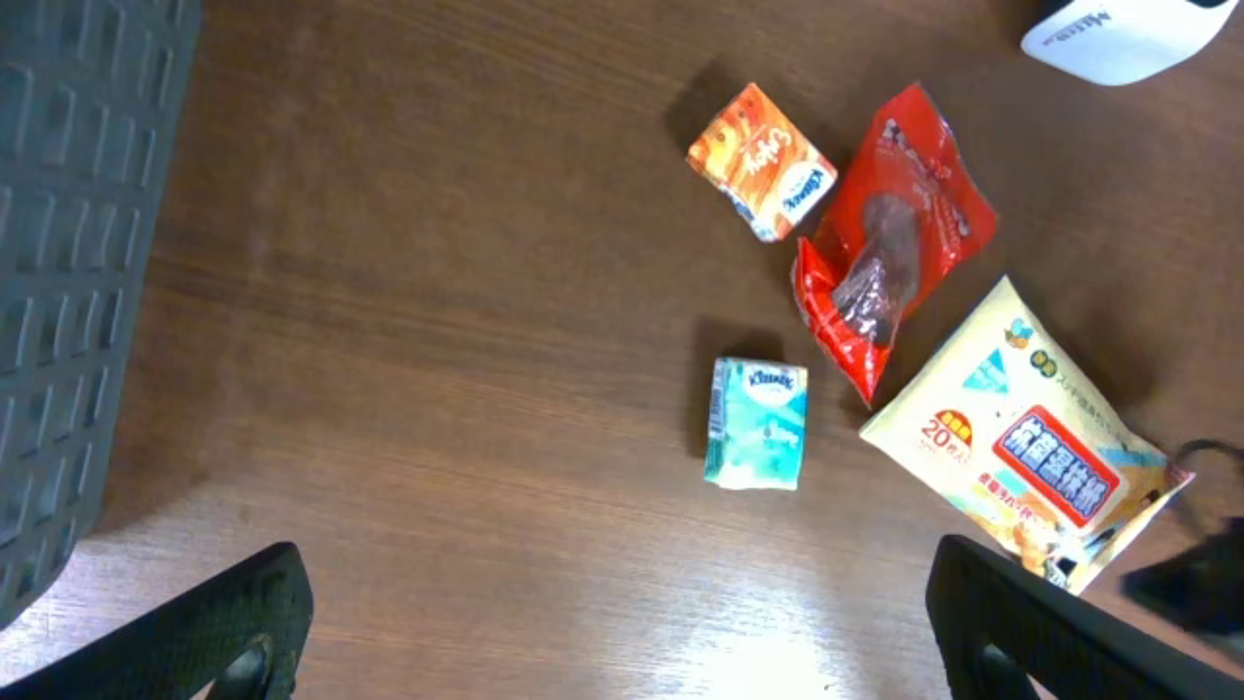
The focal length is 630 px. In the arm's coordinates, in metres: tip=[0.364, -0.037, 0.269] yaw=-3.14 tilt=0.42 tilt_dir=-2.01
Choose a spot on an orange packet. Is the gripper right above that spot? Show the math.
Orange packet: at (753, 156)
Where the gripper would land: (530, 371)
Gap right in the image ≈ 0.121 m
Gap up in the image ≈ 0.122 m
Image right, in the arm's axes = (cos(yaw), sin(yaw)) = (cos(-3.14), sin(-3.14)) = (-1.000, -0.002)
Image up, in the arm's axes = (-sin(yaw), cos(yaw)) = (0.002, -1.000)
Move = gap right · image right + gap up · image up = 0.121 · (-1.000, -0.002) + 0.122 · (0.002, -1.000) = (-0.121, -0.122) m
New position = tip + move = (0.364, -0.037) + (-0.121, -0.122) = (0.243, -0.159) m
Length of the move = √((-0.121)² + (-0.122)²) = 0.172 m
Lined up (within 0.02 m)? 0.172 ≥ 0.02, so no
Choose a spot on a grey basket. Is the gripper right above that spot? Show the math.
Grey basket: at (98, 55)
Where the gripper would land: (530, 371)
Gap right in the image ≈ -0.167 m
Gap up in the image ≈ 0.131 m
Image right, in the arm's axes = (cos(yaw), sin(yaw)) = (cos(-3.14), sin(-3.14)) = (-1.000, -0.002)
Image up, in the arm's axes = (-sin(yaw), cos(yaw)) = (0.002, -1.000)
Move = gap right · image right + gap up · image up = -0.167 · (-1.000, -0.002) + 0.131 · (0.002, -1.000) = (0.167, -0.131) m
New position = tip + move = (0.364, -0.037) + (0.167, -0.131) = (0.531, -0.168) m
Length of the move = √(0.167² + (-0.131)²) = 0.212 m
Lined up (within 0.02 m)? 0.212 ≥ 0.02, so no
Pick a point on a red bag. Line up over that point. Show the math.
Red bag: at (908, 222)
Where the gripper would land: (530, 371)
Gap right in the image ≈ 0.217 m
Gap up in the image ≈ 0.089 m
Image right, in the arm's axes = (cos(yaw), sin(yaw)) = (cos(-3.14), sin(-3.14)) = (-1.000, -0.002)
Image up, in the arm's axes = (-sin(yaw), cos(yaw)) = (0.002, -1.000)
Move = gap right · image right + gap up · image up = 0.217 · (-1.000, -0.002) + 0.089 · (0.002, -1.000) = (-0.217, -0.089) m
New position = tip + move = (0.364, -0.037) + (-0.217, -0.089) = (0.147, -0.126) m
Length of the move = √((-0.217)² + (-0.089)²) = 0.235 m
Already lined up (within 0.02 m)? 0.235 ≥ 0.02, so no
